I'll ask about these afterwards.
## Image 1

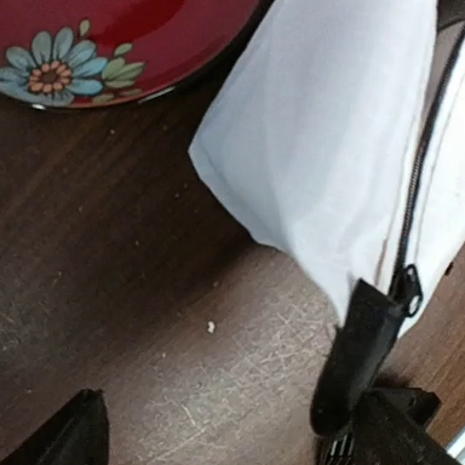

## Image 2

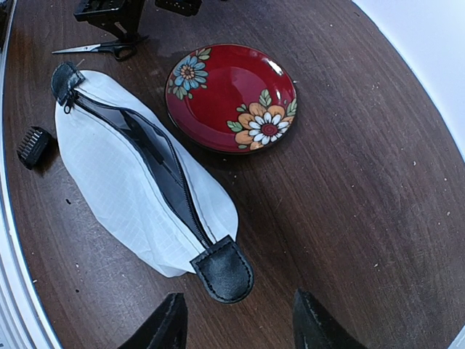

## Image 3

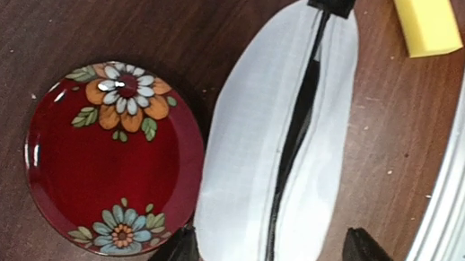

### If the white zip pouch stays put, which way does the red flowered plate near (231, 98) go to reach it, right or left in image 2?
left

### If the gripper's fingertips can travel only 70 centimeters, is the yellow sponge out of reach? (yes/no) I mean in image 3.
no

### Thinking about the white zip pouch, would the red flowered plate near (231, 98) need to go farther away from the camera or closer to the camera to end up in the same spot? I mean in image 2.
closer

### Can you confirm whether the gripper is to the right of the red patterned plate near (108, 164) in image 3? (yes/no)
yes

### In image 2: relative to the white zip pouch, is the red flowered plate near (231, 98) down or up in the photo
up

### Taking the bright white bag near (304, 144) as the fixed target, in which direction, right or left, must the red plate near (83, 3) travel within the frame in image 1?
right

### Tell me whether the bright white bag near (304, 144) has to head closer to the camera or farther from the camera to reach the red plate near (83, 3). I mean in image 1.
farther

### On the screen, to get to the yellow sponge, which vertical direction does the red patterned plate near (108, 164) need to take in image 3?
up

